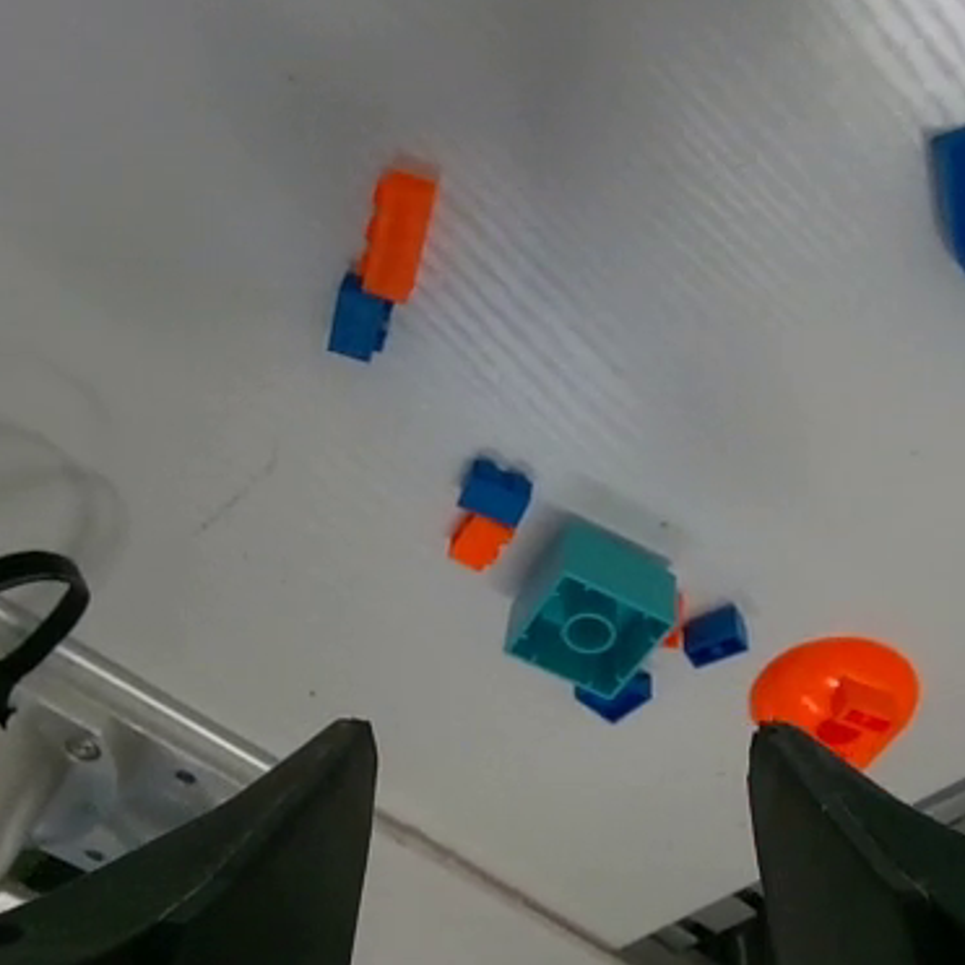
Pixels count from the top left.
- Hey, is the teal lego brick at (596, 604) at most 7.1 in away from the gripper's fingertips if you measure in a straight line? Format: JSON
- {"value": true}
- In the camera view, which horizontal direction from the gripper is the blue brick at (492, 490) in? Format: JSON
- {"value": "left"}
